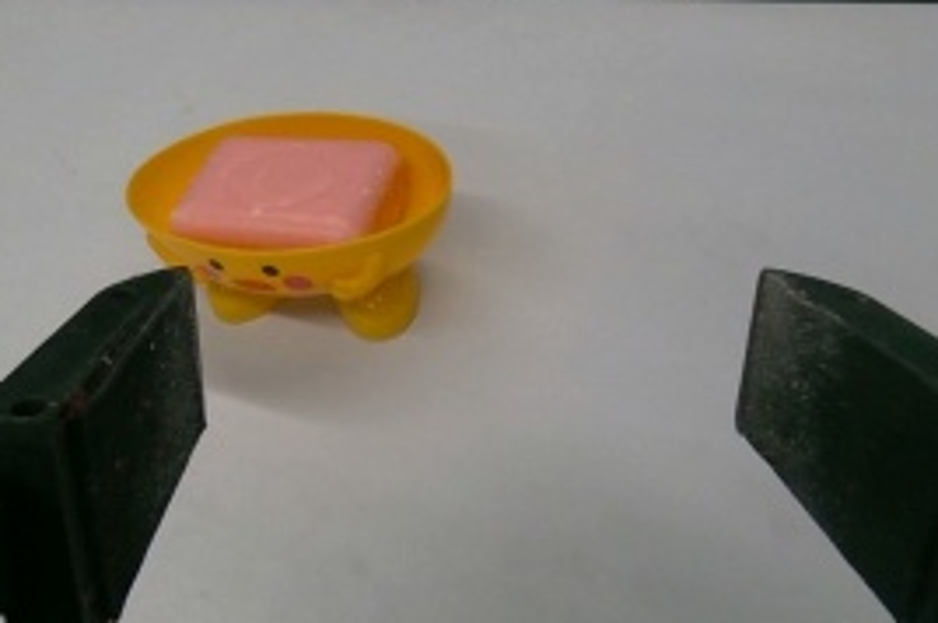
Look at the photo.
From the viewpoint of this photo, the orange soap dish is 0.250 m away.
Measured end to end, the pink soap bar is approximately 0.074 m.
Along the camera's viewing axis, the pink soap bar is 0.268 m out.
